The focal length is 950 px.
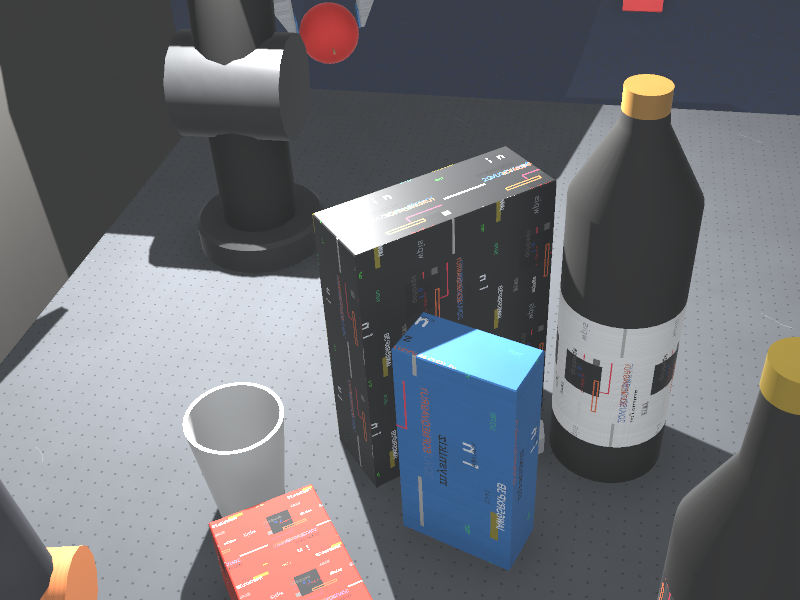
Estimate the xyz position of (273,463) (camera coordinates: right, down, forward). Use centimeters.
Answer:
(-9.0, 11.7, 67.9)

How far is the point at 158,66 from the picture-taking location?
1.26 meters

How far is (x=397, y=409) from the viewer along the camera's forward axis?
0.63 m

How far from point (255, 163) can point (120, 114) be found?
0.35 m

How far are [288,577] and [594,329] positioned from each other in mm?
260

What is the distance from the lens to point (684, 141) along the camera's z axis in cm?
114.1

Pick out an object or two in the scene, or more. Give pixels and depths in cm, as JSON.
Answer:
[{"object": "bottle", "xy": [624, 290], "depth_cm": 61.9}, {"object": "box", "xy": [468, 436], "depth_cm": 61.2}]

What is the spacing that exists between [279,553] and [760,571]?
0.31 m

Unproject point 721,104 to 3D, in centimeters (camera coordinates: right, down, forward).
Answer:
(92.3, -56.2, 273.2)

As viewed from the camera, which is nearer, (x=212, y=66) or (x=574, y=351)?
(x=574, y=351)

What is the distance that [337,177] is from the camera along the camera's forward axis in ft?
3.65

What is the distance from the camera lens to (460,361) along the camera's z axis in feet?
1.93

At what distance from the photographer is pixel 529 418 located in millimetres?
607

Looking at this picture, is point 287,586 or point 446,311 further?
point 446,311

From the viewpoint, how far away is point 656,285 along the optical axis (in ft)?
2.02

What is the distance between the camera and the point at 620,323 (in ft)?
2.09

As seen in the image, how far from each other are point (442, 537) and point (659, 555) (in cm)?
15.5
